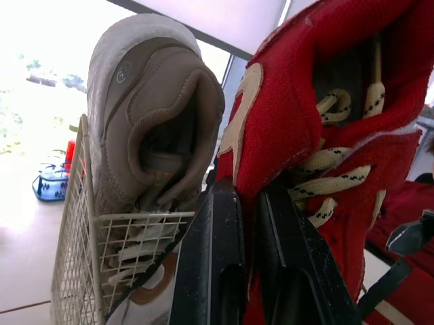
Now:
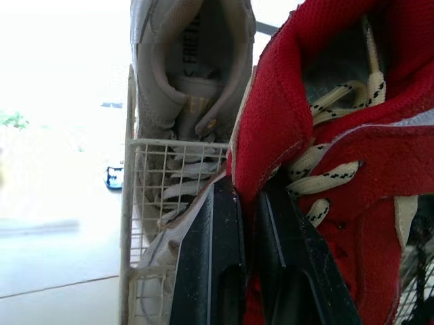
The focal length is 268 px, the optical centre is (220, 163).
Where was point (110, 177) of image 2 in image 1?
[41, 186]
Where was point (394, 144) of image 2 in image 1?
on the gripper
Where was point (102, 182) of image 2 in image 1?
[32, 192]
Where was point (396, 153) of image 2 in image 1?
on the gripper
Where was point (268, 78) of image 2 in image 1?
on the gripper
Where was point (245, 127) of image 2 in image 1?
on the gripper
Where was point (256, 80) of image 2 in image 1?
on the gripper
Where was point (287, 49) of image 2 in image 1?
on the gripper
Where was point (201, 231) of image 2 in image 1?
on the gripper
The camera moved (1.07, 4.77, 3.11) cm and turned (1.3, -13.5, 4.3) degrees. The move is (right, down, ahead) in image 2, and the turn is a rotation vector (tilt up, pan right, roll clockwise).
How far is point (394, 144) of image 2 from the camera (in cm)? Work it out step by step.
Match in image 1: it moves with the camera, so can't triangulate
Depth by eye: about 7.6 cm
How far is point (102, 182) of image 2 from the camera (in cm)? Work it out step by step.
Match in image 1: (32, 192)
Lens distortion: small
Corrected for the turn = (32, 192) rotated by (-1.3, 13.5, -4.3) degrees = (116, 205)
Parallax in y = 205 - 182 = 23 px
Pixels from centre = 205 - 163 = 42 px
Depth = (focal length * move down - pixels from centre * move ahead) / parallax = (268 * 4.77 - 42 * 3.11) / 23 = (1278.36 - 130.62) / 23 = 1147.74 / 23 = 49.9 cm
